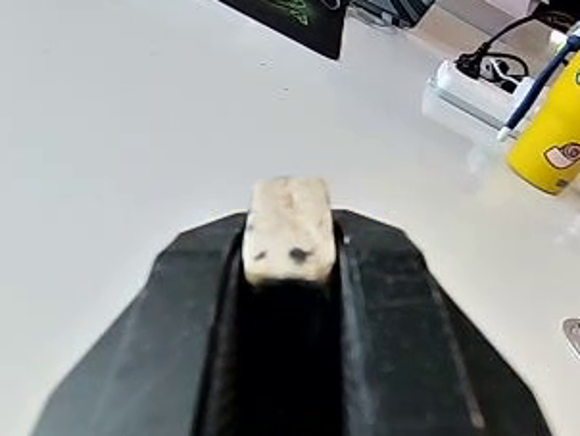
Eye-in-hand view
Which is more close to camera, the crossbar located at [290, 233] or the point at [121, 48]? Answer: It looks like the crossbar located at [290, 233] is nearer.
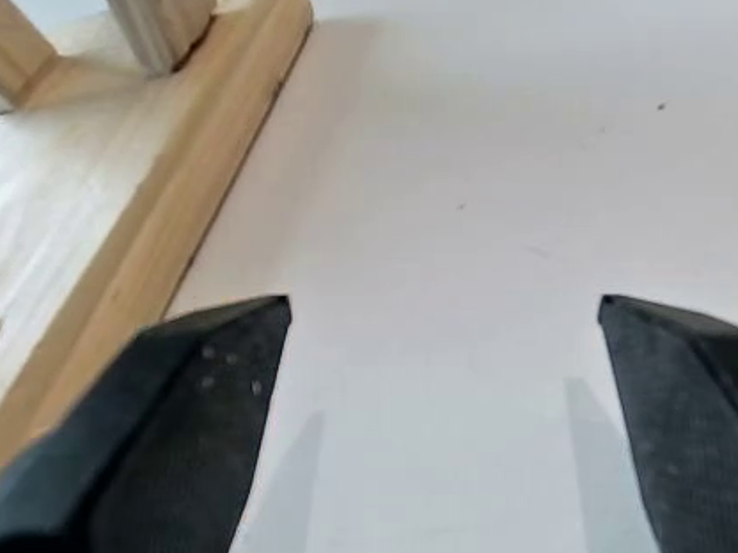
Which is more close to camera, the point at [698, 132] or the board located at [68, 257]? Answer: It looks like the point at [698, 132] is nearer.
